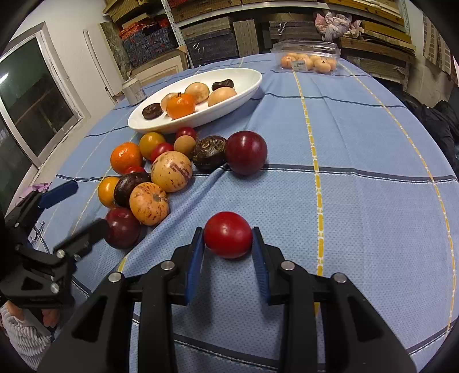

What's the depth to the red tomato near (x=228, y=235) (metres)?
0.104
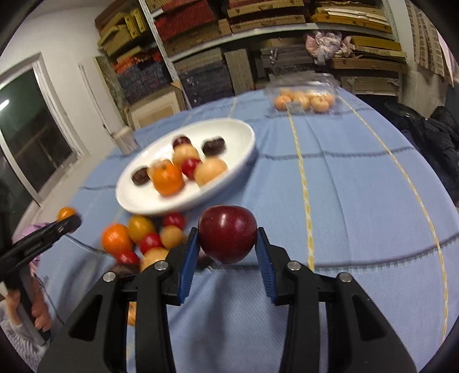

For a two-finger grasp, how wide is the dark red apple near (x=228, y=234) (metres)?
0.035
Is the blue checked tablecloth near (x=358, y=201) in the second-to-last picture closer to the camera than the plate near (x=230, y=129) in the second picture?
Yes
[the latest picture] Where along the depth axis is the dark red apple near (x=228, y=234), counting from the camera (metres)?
0.099
